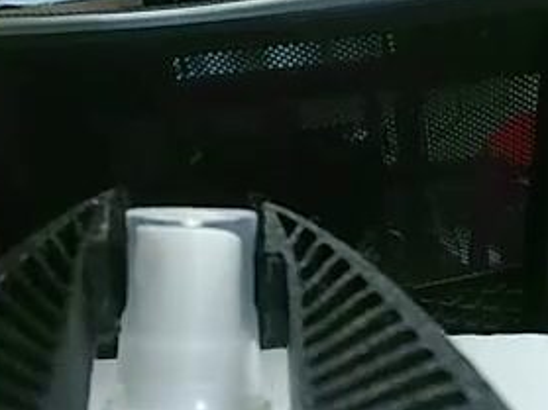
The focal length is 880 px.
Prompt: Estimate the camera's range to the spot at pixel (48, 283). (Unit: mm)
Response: 112 millimetres or so.

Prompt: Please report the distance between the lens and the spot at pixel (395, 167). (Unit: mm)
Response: Maybe 628 millimetres.

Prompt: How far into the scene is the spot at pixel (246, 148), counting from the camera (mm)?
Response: Close to 608 millimetres.

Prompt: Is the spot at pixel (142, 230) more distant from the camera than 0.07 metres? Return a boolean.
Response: true

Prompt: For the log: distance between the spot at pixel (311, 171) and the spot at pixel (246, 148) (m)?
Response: I get 0.05 metres.

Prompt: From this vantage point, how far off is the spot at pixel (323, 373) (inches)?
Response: Estimated at 4 inches.

